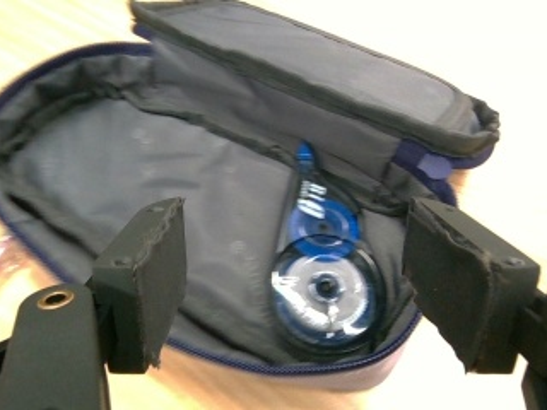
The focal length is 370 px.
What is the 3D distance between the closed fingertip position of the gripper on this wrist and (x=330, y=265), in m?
0.051

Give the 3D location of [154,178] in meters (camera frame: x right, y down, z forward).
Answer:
(-0.063, -0.014, 0.196)

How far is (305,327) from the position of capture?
0.148 metres

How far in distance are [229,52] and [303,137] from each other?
57 millimetres

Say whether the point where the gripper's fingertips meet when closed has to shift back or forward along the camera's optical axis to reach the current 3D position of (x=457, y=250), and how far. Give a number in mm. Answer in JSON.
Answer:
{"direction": "back", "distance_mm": 34}

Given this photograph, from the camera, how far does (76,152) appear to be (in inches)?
7.72

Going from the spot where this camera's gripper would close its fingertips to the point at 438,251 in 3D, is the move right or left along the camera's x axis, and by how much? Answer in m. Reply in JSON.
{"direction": "right", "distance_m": 0.031}

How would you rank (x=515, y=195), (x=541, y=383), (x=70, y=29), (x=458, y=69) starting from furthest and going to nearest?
(x=70, y=29) → (x=458, y=69) → (x=515, y=195) → (x=541, y=383)

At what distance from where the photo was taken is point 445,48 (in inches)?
10.43

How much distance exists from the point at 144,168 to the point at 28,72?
0.073 m

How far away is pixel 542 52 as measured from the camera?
0.263 meters

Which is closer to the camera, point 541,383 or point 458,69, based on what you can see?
point 541,383

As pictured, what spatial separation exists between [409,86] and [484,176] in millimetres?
66

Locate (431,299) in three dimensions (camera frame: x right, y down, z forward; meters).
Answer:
(0.037, 0.023, 0.089)

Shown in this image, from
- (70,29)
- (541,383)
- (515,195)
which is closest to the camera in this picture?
(541,383)

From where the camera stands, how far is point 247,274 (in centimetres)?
16.8

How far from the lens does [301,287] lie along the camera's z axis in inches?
6.03

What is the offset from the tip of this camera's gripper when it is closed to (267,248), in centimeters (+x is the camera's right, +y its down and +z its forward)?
(-0.9, 1.4, 6.4)

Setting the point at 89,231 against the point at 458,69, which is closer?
the point at 89,231

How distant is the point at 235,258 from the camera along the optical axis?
17.2 centimetres

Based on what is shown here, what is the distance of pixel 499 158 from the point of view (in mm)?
213

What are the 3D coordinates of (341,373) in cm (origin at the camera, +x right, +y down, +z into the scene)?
(2.2, 5.5, 12.2)

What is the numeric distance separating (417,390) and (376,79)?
0.149m

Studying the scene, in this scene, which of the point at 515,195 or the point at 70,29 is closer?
the point at 515,195

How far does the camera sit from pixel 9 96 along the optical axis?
0.177 m

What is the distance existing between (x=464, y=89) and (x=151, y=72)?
0.199 metres

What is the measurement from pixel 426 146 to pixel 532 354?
10.9 centimetres
